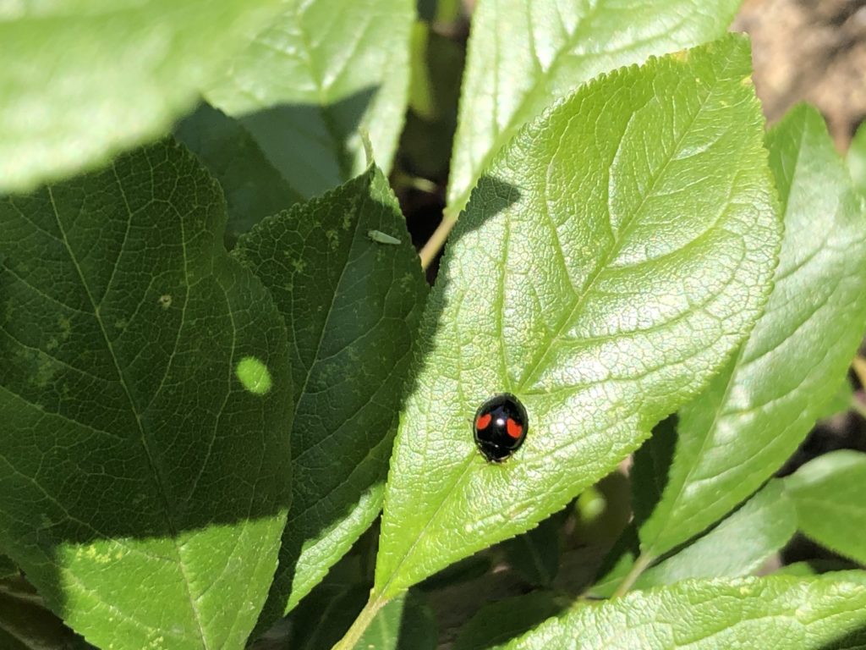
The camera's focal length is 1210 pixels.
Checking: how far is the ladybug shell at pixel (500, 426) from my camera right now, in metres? ~0.081 metres.
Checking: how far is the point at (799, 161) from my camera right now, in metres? ~0.101 metres.
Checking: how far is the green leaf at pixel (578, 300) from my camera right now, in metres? ~0.081 metres.
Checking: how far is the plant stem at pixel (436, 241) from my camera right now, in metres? ~0.107 metres.
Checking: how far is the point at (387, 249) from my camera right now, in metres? ~0.084 metres.
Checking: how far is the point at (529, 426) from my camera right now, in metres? ~0.081 metres.
